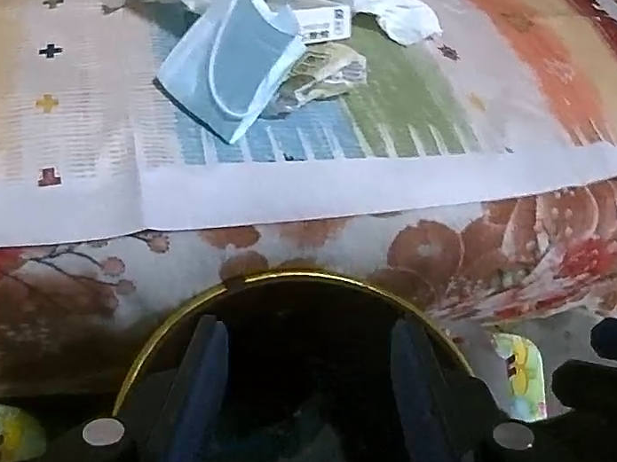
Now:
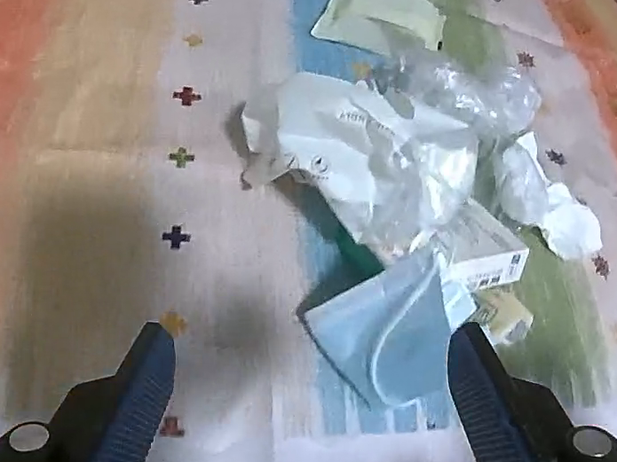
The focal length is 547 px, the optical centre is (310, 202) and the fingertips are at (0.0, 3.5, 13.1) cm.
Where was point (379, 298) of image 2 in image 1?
[208, 29]
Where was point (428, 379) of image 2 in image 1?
[256, 70]
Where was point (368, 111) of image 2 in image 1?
out of view
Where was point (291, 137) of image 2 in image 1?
out of view
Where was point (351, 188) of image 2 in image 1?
out of view
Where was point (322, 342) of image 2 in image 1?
[173, 92]
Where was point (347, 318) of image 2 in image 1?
[187, 59]
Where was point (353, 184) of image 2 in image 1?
out of view
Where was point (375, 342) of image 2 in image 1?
[209, 60]
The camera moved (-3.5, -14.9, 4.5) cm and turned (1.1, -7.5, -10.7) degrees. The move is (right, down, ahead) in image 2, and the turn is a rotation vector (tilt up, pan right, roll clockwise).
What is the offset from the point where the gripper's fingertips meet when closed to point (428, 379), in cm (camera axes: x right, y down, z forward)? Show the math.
In image 1: (256, 70)
Lens distortion: small
Without the rotation = (256, 70) rotated by (-1.1, 7.5, 10.7) degrees = (352, 80)
Parallax in y = 80 - 379 = -299 px
Pixels from centre = 80 - 202 = -122 px
Depth = (focal length * move down - pixels from centre * move ahead) / parallax = (547 * (-14.9) - (-122) * 4.5) / (-299) = (-8150.3 - (-549)) / (-299) = -7601.3 / (-299) = 25.4 cm
Right of the camera ≈ 5.8 cm
Down from the camera ≈ 8.7 cm
From the fingertips = (right, down, depth) - fingertips = (5.8, 8.7, 25.4) - (0.0, 3.5, 13.1) = (5.8, 5.2, 12.3) cm
Would closing now pinch that exact spot? no
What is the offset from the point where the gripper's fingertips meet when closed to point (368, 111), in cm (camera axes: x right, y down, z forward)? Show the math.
In image 1: out of view, so can't triangulate
Estimated depth ≈ 27.7 cm
Right of the camera = (x - centre x) * depth / focal length = (368 - 310) * 27.7 / 547 = 2.9 cm
Down from the camera = (y - centre y) * depth / focal length = (111 - 202) * 27.7 / 547 = -4.6 cm
From the fingertips = (right, down, depth) - fingertips = (2.9, -4.6, 27.7) - (0.0, 3.5, 13.1) = (2.9, -8.1, 14.6) cm
Would closing now pinch that exact spot? no
